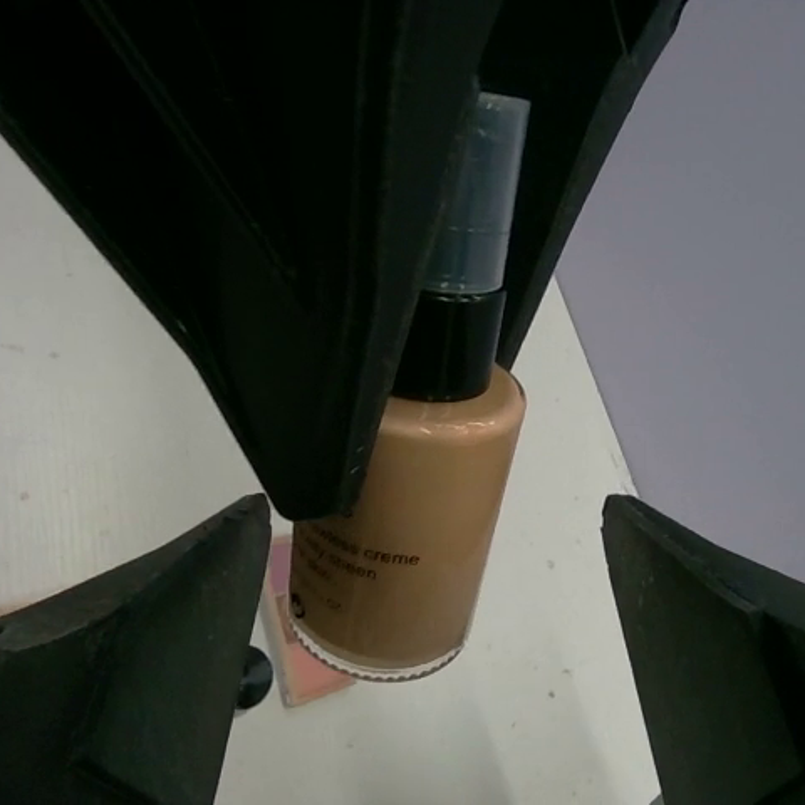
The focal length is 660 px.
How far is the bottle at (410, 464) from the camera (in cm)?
10.8
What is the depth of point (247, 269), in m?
0.09
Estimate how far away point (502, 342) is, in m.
0.12
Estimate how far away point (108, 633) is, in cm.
7.8
